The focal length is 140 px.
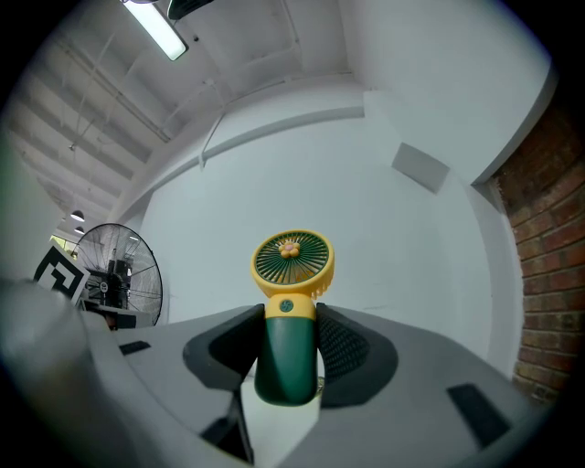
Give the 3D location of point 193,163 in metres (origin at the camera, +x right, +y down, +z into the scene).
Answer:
(-0.867, -0.644, 0.967)

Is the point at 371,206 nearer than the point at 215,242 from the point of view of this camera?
Yes

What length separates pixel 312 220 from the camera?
527 millimetres

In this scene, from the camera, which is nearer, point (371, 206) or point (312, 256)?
point (312, 256)

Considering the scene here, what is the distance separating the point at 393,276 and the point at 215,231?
79.1cm

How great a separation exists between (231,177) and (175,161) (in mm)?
1076

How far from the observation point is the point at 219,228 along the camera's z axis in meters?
0.653

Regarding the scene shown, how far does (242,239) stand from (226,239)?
0.322 ft

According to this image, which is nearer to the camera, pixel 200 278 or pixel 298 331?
pixel 298 331

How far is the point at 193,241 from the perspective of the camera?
0.686 metres

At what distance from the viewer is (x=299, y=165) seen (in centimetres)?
63.7

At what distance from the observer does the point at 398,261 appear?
39.3 centimetres

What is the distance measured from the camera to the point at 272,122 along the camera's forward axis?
75.3 centimetres

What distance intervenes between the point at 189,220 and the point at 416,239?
1.157 m

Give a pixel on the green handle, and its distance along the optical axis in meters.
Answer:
(289,356), 0.075 meters

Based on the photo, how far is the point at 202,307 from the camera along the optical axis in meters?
0.542

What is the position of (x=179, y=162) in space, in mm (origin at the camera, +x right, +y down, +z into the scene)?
(-1121, -741, 1042)

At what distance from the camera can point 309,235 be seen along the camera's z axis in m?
0.127
